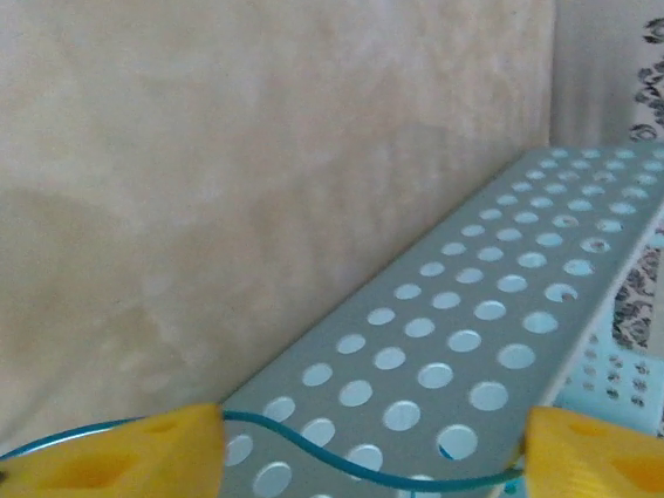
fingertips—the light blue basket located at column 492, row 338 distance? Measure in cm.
4.8

